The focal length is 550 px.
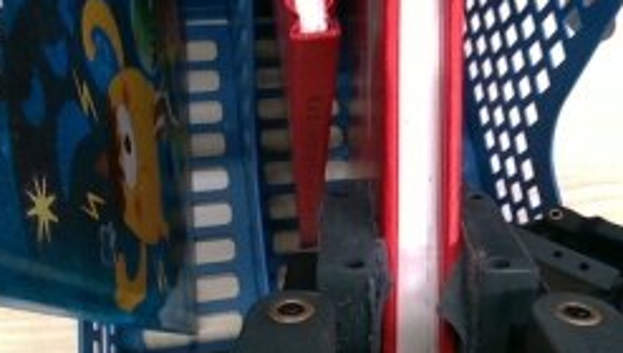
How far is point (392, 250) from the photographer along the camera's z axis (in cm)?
8.8

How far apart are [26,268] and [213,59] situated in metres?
0.271

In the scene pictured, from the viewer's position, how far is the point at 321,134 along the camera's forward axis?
176 millimetres

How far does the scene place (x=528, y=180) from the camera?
0.326m

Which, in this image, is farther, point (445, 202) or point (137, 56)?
point (137, 56)

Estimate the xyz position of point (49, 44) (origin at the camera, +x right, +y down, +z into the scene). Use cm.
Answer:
(-7.8, -4.0, 17.3)

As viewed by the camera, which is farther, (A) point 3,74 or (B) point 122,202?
(B) point 122,202

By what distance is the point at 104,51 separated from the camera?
0.722 ft

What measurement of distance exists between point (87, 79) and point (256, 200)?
0.106 metres

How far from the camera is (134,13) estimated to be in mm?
268

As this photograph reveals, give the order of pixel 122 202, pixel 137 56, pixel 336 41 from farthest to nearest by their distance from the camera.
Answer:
pixel 137 56, pixel 122 202, pixel 336 41

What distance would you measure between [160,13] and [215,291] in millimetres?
166

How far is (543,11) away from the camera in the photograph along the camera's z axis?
0.295 m

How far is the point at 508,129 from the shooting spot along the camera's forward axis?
34.2cm

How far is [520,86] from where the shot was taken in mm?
351

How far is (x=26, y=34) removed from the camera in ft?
0.524

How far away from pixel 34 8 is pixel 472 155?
0.299 m

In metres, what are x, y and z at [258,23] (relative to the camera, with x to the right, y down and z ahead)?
(-0.037, -0.111, 0.408)

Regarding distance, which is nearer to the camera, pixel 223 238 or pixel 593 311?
pixel 593 311

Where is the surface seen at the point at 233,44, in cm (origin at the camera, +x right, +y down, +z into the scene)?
(-5.2, -9.0, 38.4)

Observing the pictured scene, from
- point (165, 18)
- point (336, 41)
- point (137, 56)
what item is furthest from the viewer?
point (165, 18)

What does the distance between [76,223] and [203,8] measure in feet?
0.841

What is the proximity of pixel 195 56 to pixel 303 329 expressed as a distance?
0.350m
